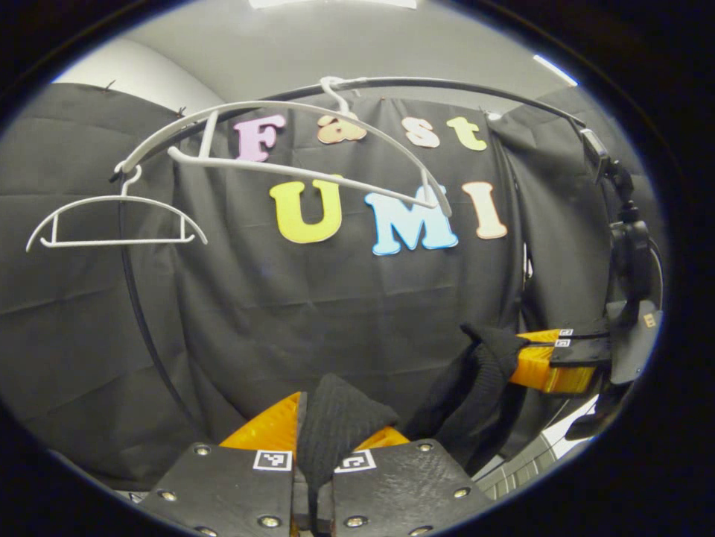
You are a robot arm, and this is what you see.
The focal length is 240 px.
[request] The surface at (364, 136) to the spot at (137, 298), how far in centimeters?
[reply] Roughly 129.7 cm.
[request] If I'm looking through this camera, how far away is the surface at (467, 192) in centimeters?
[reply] Roughly 107.6 cm.
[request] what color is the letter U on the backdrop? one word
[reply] Yellow
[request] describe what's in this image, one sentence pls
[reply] A fisheye wrist view shows two grippers with orange fingers holding a dark knit fabric item, with white hangers on a black rail in front of a black curtain decorated with colorful letters.
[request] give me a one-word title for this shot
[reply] Hangers
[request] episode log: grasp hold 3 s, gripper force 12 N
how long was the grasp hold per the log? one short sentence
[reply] The grasp hold was 3 s.
